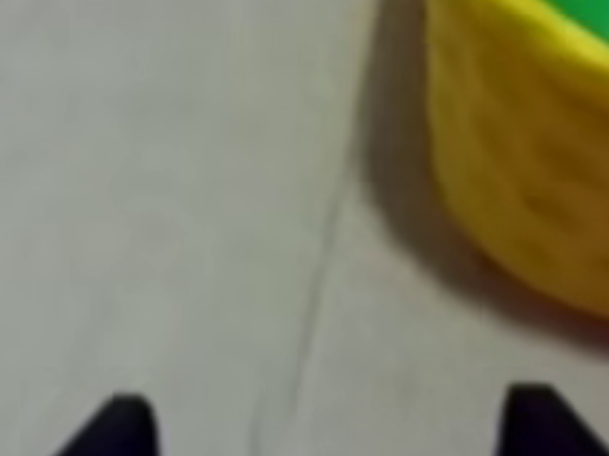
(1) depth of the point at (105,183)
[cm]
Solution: Around 30.8 centimetres.
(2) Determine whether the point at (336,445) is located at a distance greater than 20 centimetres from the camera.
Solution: Yes.
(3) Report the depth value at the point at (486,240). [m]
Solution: Looks like 0.300 metres.
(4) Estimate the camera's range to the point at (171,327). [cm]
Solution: Roughly 28.8 centimetres.
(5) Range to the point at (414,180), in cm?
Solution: About 32.2 centimetres from the camera.
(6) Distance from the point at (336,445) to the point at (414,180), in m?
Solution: I'd say 0.085 metres.
